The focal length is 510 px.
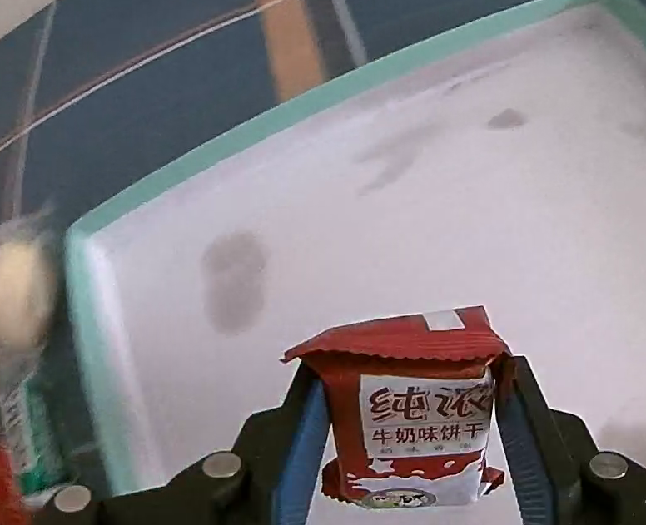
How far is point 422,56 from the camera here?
0.226 metres

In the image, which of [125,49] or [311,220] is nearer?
[311,220]

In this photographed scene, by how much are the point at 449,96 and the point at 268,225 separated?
10.8cm

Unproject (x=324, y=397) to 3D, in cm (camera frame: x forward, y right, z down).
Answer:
(11.6, 0.0, 3.1)

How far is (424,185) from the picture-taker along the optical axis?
22.5 cm

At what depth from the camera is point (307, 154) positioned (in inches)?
9.76

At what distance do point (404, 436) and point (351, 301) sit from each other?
3.91 inches

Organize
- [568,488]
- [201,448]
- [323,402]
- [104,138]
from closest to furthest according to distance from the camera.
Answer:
[568,488] < [323,402] < [201,448] < [104,138]

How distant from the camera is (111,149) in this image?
0.302 meters

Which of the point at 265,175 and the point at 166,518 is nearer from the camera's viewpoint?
the point at 166,518

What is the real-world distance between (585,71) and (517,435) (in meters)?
0.202

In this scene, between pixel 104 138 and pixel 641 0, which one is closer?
pixel 641 0

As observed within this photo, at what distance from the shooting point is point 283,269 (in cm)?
23.0

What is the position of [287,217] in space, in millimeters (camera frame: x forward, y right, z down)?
(238, -17, -21)

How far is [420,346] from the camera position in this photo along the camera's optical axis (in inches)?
4.50

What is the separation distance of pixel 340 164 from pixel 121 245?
12.3 centimetres

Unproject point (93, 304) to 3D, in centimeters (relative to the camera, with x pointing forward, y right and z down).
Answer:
(24.4, -11.8, 2.2)

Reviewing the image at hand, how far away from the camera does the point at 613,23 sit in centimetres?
21.2

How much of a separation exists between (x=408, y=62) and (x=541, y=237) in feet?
0.338

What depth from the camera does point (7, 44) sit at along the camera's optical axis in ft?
1.353

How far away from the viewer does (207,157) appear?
245mm

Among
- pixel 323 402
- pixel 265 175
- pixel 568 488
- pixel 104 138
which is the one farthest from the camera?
pixel 104 138

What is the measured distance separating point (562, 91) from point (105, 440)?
27.0 centimetres
